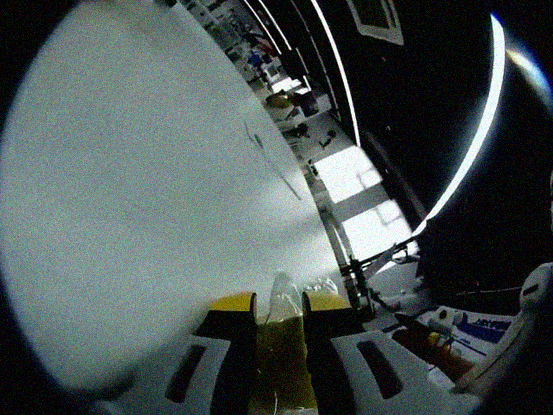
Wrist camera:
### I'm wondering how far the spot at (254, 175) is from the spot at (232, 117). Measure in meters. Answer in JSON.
{"result_m": 0.124}

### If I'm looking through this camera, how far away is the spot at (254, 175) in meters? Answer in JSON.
{"result_m": 0.275}

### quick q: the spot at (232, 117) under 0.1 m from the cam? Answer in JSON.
{"result": false}

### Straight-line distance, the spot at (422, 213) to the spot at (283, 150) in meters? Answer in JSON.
{"result_m": 4.188}

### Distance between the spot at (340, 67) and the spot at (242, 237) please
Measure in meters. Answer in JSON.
{"result_m": 4.695}

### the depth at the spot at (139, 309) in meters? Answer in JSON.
{"result_m": 0.052}

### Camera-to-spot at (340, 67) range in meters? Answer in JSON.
{"result_m": 3.196}

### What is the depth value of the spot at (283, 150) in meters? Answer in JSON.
{"result_m": 0.780}

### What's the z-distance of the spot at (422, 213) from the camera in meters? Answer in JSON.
{"result_m": 3.313}

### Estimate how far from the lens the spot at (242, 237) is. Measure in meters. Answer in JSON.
{"result_m": 0.166}

